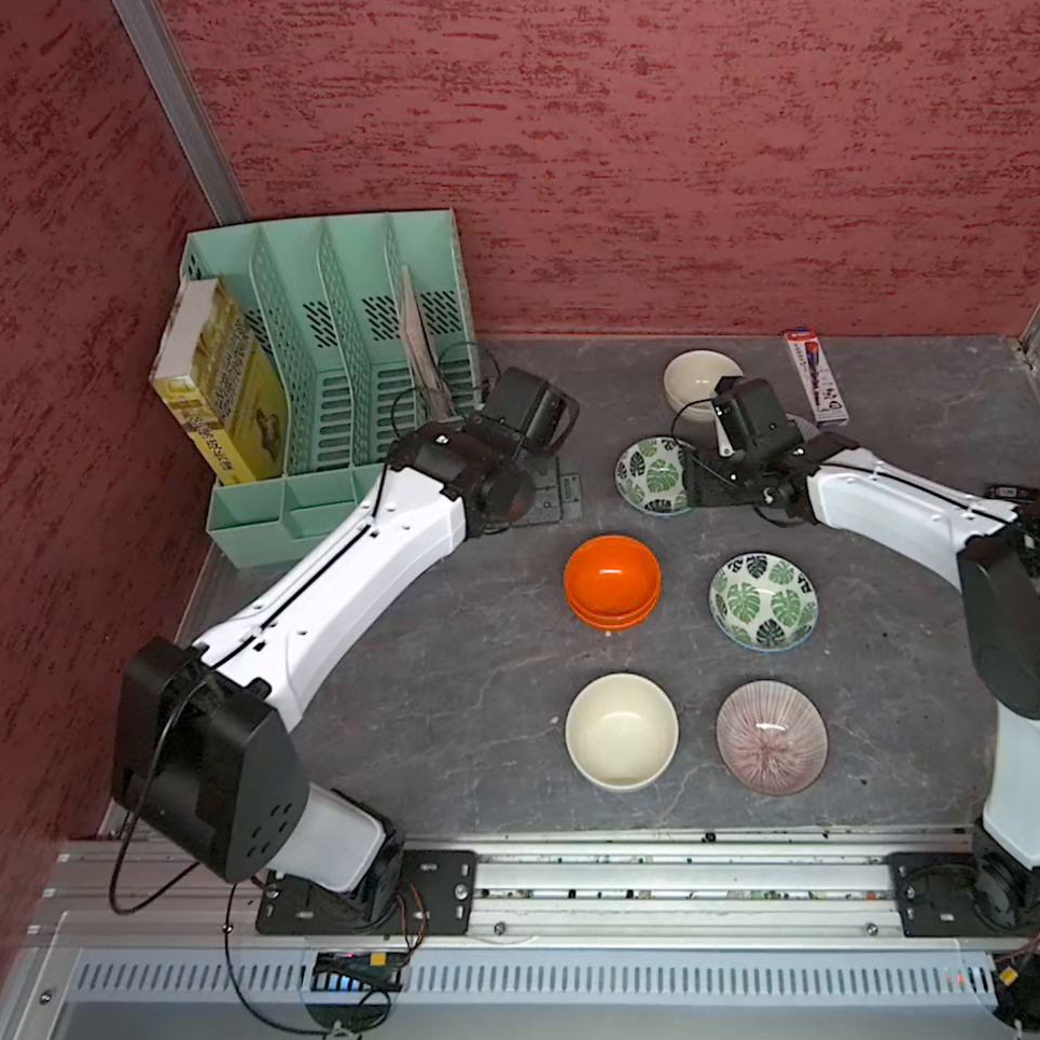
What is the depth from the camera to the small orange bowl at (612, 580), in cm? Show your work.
Opposite edges: (564, 580), (659, 580)
Actual span ≈ 11.2 cm
Span in the image = 659 − 564 = 95 px
Focal length ≈ 780 px
Distance from the camera = focal length × actual span / span in the image = 780 × 11.2 / 95 = 92.0 cm
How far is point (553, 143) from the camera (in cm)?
100.2
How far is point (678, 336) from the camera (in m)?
1.256
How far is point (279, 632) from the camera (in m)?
0.454
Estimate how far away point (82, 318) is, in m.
0.801
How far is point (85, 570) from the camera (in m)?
0.805
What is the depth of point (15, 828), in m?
0.720
